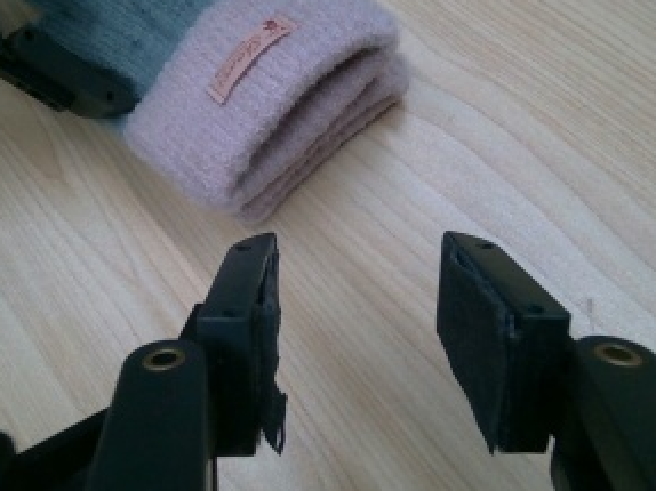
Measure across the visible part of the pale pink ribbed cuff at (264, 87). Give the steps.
True size ≈ 5.7 cm
Endpoints: (201, 17), (326, 154)
Size in pixels = sqrt((326 - 201)^2 + (154 - 17)^2) = 185 px
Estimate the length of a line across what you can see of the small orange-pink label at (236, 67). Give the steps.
True size ≈ 3.1 cm
Endpoints: (211, 94), (284, 19)
Size in pixels = sqrt((284 - 211)^2 + (94 - 19)^2) = 105 px
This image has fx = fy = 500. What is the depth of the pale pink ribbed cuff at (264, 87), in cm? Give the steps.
Depth = focal length * true size / size in pixels = 500 * 5.7 / 185 = 15.4 cm
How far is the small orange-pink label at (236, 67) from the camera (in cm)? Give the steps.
Depth = focal length * true size / size in pixels = 500 * 3.1 / 105 = 14.8 cm
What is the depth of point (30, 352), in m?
0.16
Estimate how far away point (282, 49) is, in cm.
14.2
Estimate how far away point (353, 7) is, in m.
0.15
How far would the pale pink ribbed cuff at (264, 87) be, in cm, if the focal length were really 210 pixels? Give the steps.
Depth = focal length * true size / size in pixels = 210 * 5.7 / 185 = 6.5 cm
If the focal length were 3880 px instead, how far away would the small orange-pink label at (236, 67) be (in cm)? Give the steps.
Depth = focal length * true size / size in pixels = 3880 * 3.1 / 105 = 114.6 cm
